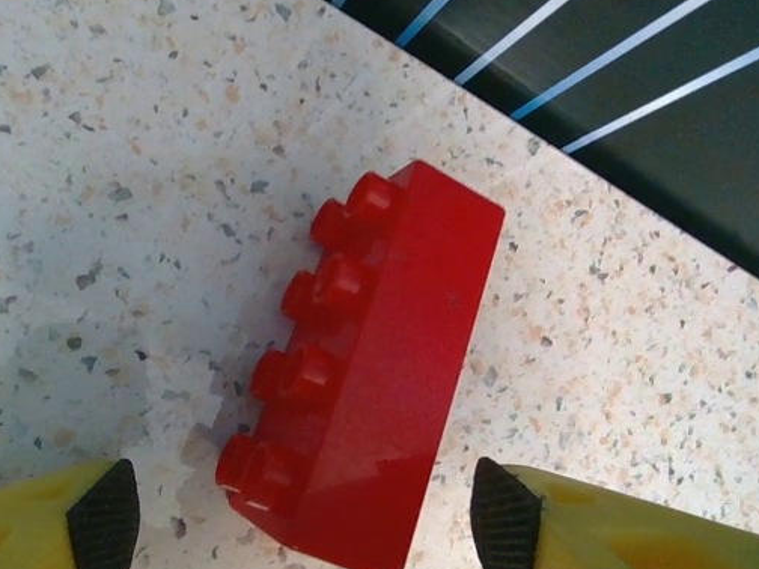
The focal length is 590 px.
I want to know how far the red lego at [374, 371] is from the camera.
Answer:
In camera coordinates, the red lego at [374, 371] has a depth of 9.4 cm.
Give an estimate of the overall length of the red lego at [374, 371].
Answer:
Along its longest axis, the red lego at [374, 371] measures 6.6 cm.
